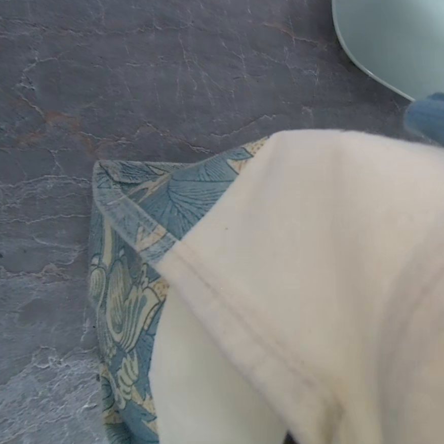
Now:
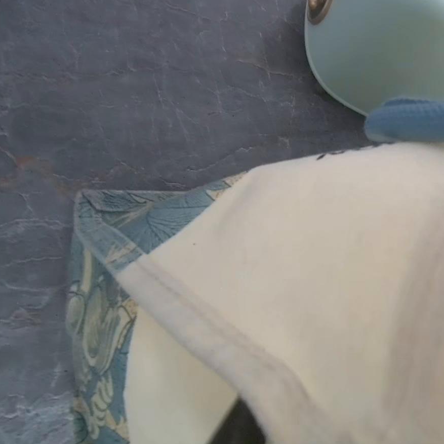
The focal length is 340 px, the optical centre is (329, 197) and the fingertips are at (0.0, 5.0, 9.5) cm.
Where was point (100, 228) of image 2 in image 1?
[121, 201]
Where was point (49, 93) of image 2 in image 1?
[76, 48]
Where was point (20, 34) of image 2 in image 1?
out of view
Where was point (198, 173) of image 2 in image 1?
[222, 138]
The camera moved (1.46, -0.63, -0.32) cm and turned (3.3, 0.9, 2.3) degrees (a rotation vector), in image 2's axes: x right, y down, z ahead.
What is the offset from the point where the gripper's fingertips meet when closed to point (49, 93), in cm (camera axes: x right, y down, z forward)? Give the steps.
Same point in image 1: (76, 48)
Lens distortion: small
Without the rotation = (76, 48) rotated by (-3.3, -0.9, -2.3) degrees = (68, 79)
Shift in x = 68 − 49 = 19 px
Pixels from centre = 68 − 329 = -261 px
Depth = (focal length × move right − pixels from centre × move ahead) ÷ shift = (340 × 1.46 − (-261) × (-0.32)) ÷ 19 = (496.4 − 83.52) ÷ 19 = 412.88 ÷ 19 = 21.7 cm
Right of the camera ≈ -17.9 cm
Down from the camera ≈ -6.2 cm
Offset = (right, down, depth) − fingertips = (-17.9, -6.2, 21.7) − (0.0, 5.0, 9.5) = (-17.9, -11.2, 12.2) cm
If I closed now, would that point be between the fingertips? no
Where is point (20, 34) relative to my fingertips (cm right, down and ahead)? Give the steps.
Same point in image 1: out of view, so can't triangulate
Depth ≈ 21.3 cm
Right of the camera ≈ -19.4 cm
Down from the camera ≈ -9.6 cm
Offset = (right, down, depth) − fingertips = (-19.4, -9.6, 21.3) − (0.0, 5.0, 9.5) = (-19.4, -14.6, 11.8) cm
If I closed now, would that point be between the fingertips? no
